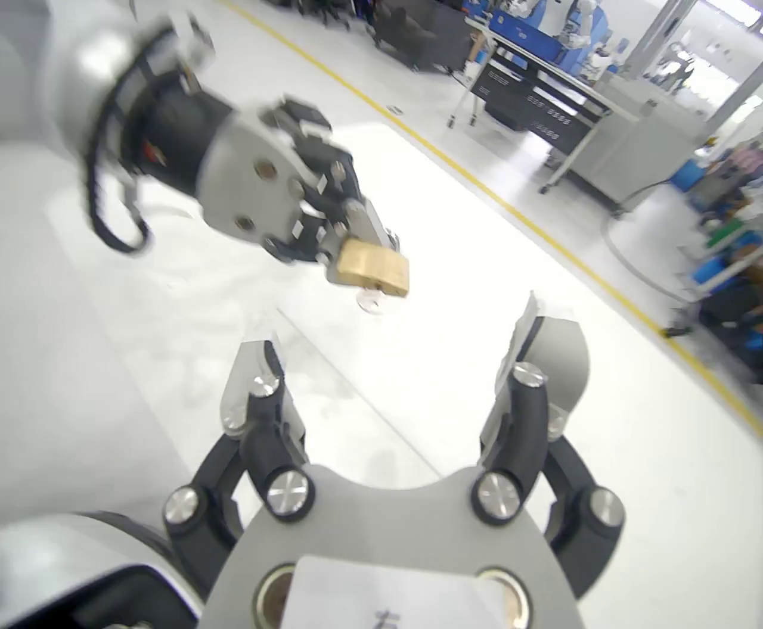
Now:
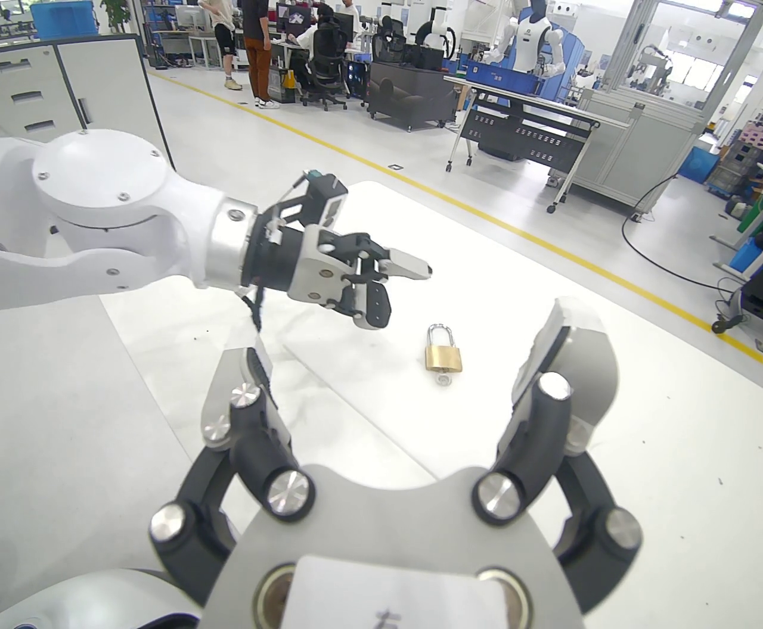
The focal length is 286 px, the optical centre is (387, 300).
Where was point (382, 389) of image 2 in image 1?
[384, 370]
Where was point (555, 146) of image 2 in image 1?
[563, 124]
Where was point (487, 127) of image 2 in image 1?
[499, 87]
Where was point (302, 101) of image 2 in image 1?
[299, 8]
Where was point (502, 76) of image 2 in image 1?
[528, 34]
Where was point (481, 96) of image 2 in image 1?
[500, 51]
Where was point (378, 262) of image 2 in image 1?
moved
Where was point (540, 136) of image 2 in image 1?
[551, 110]
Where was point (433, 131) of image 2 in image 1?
[440, 78]
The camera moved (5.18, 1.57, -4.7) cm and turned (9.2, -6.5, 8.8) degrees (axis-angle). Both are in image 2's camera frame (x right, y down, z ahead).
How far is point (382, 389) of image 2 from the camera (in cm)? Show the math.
Match in image 1: (384, 370)
Lens distortion: small
With the camera's turn undone = (384, 370) rotated by (-9.2, 6.5, -8.8) degrees = (432, 419)
Shift in x = 432 - 382 = 50 px
Pixels from centre = 432 - 387 = 45 px
Depth = (focal length * move right - pixels from centre * move ahead) / shift = (286 * 5.18 - 45 * (-4.7)) / 50 = (1481.48 - (-211.5)) / 50 = 1692.98 / 50 = 33.9 cm
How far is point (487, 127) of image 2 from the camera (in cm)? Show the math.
Match in image 1: (499, 87)
Lens distortion: too large to triangulate
Estimated depth ≈ 253.7 cm
